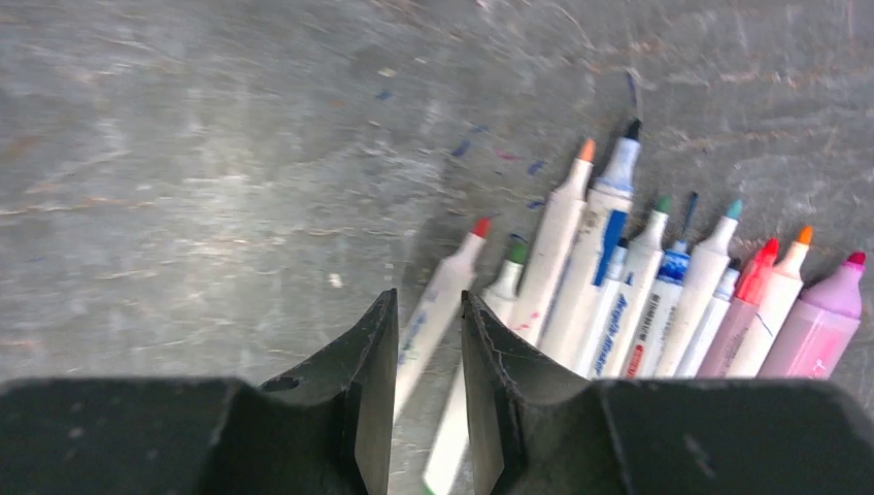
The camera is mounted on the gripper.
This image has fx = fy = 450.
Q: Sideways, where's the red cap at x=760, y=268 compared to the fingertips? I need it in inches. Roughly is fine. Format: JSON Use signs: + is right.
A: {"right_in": 5}
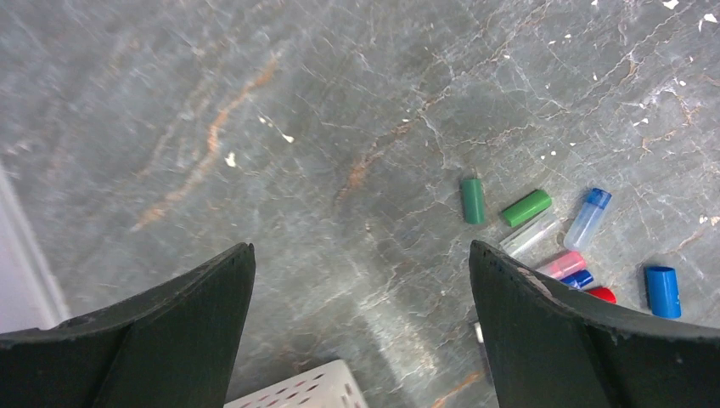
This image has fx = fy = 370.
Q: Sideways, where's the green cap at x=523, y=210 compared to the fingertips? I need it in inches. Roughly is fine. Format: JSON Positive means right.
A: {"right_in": 4}
